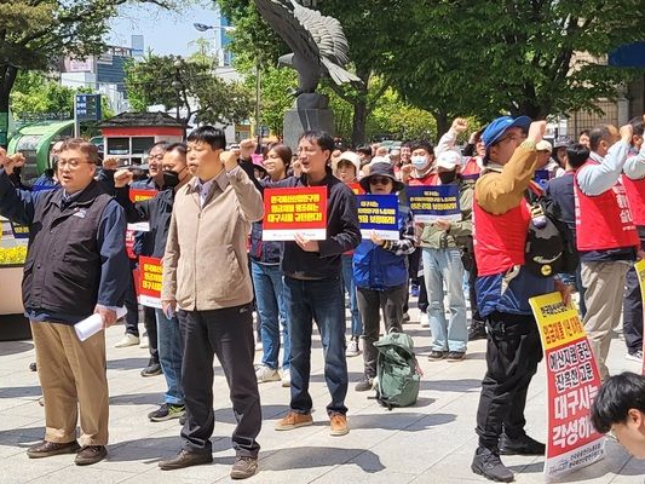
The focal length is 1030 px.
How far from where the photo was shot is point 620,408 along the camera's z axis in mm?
3070

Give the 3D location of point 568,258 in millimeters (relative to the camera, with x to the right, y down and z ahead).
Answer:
(1359, 90, 5661)

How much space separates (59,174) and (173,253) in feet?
2.89

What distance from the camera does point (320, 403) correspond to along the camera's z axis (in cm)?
782

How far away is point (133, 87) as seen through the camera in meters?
62.1

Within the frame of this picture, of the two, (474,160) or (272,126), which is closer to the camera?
(474,160)

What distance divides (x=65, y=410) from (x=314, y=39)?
10.5 meters

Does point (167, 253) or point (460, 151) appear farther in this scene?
point (460, 151)

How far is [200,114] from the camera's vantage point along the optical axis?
56.3 metres

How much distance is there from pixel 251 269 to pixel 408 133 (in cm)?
6522

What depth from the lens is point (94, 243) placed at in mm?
6343

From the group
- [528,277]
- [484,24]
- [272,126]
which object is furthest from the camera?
[272,126]

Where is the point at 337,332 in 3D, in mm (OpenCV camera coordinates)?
(96, 596, 6796)

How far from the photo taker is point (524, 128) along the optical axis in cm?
580

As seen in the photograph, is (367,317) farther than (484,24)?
No

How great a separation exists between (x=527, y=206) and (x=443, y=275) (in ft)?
11.8

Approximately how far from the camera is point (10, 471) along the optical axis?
6287mm

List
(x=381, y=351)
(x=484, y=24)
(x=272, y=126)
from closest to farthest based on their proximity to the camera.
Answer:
(x=381, y=351), (x=484, y=24), (x=272, y=126)

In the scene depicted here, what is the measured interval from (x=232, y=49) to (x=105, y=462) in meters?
30.2

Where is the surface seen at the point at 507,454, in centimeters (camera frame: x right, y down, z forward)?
(112, 129, 622)

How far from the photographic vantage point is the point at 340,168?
937 cm

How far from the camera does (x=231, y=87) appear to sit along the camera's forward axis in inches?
2368

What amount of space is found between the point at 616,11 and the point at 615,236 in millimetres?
17769
